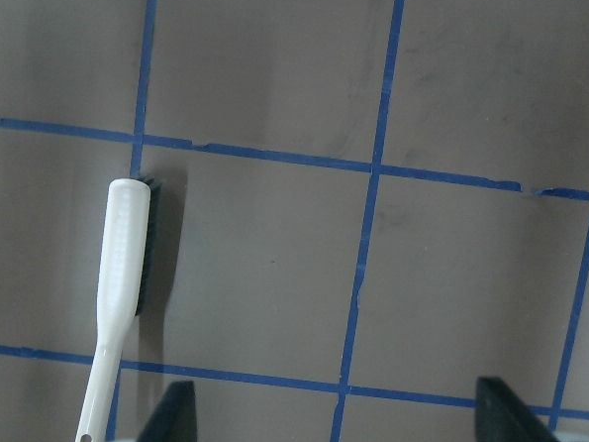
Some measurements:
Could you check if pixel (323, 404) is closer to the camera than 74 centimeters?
Yep.

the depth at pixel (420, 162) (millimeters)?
It's about 480 millimeters away.

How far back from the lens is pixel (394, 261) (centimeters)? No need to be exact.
49 centimeters from the camera.

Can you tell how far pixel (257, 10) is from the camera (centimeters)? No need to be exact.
Maybe 47 centimeters.

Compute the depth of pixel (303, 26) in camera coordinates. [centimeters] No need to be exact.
I'd estimate 47 centimeters.

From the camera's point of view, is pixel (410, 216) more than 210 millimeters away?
Yep.

